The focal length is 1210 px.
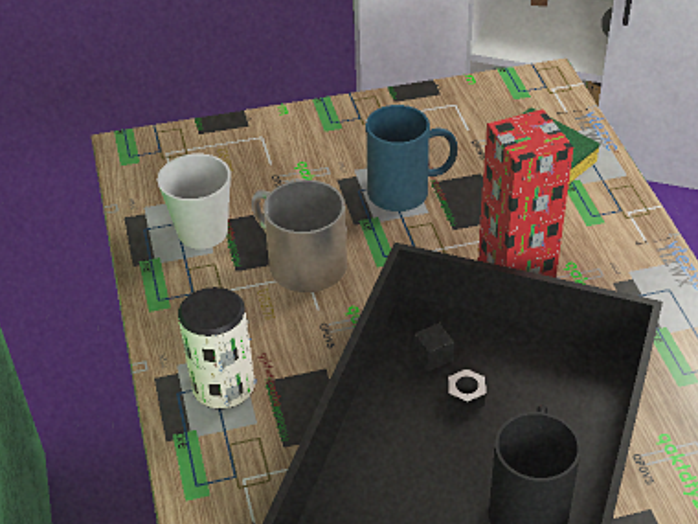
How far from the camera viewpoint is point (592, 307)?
4.241 feet

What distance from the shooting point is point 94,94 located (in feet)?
9.001

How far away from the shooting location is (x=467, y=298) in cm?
134.9

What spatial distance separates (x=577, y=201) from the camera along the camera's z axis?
4.900 feet

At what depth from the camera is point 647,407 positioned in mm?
1256

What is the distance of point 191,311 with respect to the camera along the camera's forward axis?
120.8 cm

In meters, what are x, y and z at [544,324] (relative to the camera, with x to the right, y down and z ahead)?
(0.218, 0.070, 1.335)

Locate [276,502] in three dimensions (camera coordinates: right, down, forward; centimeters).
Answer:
(-6.6, 21.9, 109.7)

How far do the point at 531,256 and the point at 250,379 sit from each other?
341 millimetres

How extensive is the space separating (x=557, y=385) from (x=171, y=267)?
47.2cm

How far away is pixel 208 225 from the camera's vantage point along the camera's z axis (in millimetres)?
1419

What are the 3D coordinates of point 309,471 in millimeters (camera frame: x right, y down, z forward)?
(-38, 202, 1166)

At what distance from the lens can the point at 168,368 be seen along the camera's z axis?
1.317 m

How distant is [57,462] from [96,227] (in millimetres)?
573

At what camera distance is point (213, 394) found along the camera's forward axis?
4.110 ft

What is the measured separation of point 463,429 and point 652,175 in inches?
54.31
